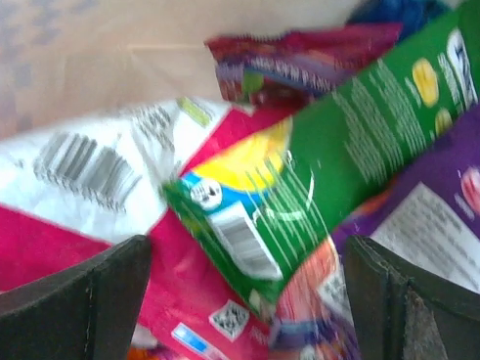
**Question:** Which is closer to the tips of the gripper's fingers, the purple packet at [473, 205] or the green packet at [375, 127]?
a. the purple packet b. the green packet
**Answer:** b

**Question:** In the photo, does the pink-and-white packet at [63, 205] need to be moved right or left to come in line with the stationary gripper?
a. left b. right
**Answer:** b

